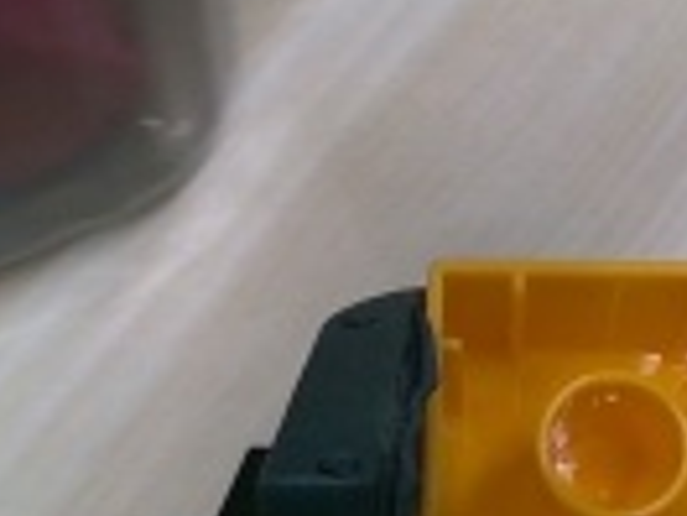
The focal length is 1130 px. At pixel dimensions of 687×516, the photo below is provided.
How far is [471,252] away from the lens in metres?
0.161

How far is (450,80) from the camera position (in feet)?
0.576

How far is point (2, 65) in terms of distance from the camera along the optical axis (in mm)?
172

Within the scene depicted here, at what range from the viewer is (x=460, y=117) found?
0.172 metres

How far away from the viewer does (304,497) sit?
7.6cm

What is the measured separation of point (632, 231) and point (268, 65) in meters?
0.061

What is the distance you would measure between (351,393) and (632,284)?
0.087 feet

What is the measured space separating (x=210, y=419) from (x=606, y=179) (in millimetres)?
67

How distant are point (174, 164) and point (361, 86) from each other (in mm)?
31

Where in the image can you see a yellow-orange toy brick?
(616,487)

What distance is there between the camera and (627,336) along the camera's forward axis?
10.0 centimetres

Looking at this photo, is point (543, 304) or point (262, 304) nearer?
point (543, 304)

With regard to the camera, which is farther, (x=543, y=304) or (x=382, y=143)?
(x=382, y=143)

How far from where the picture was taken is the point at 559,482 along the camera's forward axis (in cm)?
8.7

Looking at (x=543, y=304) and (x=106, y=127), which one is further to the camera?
(x=106, y=127)

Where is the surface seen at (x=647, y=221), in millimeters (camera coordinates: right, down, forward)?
(45, -5, 162)

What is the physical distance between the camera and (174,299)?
0.160m

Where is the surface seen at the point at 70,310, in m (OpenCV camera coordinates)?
(-0.036, 0.007, 0.161)
